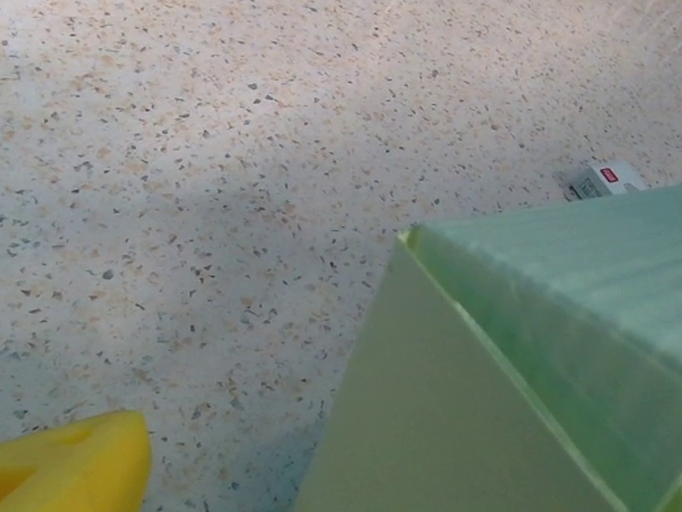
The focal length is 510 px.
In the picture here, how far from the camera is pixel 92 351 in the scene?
0.470ft

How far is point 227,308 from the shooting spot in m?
0.17

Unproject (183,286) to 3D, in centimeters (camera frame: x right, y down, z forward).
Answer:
(-5.1, 1.0, 16.3)

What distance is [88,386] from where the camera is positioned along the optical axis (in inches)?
5.44

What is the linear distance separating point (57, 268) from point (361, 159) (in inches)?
5.06

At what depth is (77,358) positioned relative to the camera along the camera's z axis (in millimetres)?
141

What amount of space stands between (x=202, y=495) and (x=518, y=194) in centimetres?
19.3

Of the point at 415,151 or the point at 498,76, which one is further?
the point at 498,76

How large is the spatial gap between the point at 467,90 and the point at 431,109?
35 mm

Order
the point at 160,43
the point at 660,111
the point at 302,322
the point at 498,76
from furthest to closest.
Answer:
the point at 660,111, the point at 498,76, the point at 160,43, the point at 302,322

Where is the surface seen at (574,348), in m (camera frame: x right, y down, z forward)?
(0.022, 0.009, 0.048)

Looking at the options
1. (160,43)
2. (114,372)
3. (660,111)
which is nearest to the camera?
(114,372)

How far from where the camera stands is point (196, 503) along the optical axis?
0.13m

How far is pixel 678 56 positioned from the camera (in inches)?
16.28

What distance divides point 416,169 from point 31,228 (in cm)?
15.6

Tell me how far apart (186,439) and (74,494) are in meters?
0.07

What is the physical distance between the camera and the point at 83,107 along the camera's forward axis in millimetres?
186

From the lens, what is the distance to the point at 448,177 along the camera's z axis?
23.7cm

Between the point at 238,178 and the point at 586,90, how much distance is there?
9.92 inches

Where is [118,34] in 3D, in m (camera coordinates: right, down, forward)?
(-0.095, -0.095, 0.211)

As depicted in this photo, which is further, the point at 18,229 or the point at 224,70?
the point at 224,70

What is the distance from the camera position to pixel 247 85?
0.730ft

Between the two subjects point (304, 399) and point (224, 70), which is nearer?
point (304, 399)
